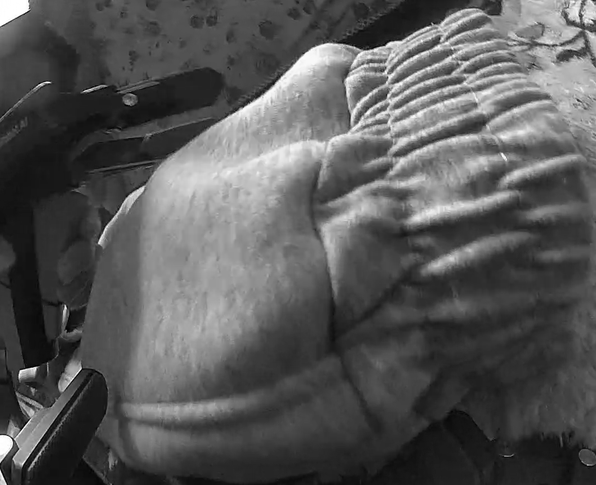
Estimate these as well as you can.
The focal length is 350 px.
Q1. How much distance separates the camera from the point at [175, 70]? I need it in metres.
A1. 0.494

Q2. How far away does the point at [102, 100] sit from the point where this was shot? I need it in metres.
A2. 0.104

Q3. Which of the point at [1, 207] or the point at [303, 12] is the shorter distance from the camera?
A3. point at [1, 207]

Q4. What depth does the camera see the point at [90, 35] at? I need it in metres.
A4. 0.501

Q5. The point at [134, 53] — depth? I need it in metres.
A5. 0.510

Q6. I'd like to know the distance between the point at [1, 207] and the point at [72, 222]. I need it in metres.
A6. 0.043

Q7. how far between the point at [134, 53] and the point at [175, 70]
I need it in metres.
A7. 0.112

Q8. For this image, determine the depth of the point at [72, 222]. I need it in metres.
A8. 0.156

